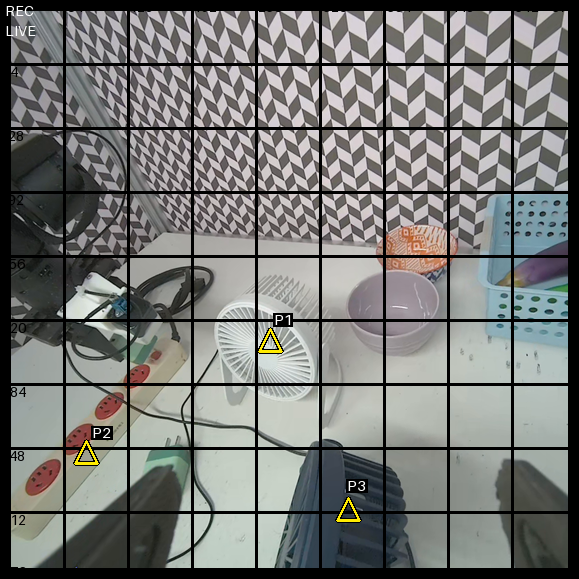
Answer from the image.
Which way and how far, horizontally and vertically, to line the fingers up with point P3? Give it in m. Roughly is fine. right 0.02 meters, down 0.11 meters
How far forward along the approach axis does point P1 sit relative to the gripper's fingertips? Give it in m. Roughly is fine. approximately 0.22 meters
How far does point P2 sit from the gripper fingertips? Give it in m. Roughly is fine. approximately 0.43 meters
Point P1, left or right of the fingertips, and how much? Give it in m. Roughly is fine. left 0.05 meters
